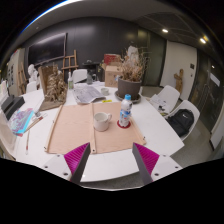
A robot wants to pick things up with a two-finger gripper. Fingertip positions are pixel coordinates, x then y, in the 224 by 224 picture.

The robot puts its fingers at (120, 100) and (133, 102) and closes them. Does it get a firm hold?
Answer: Yes

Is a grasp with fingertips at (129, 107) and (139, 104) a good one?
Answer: No

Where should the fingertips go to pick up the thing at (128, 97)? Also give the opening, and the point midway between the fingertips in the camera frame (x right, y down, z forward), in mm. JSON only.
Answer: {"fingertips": [[120, 100], [134, 103]], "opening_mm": 75, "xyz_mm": [76, -51, 448]}

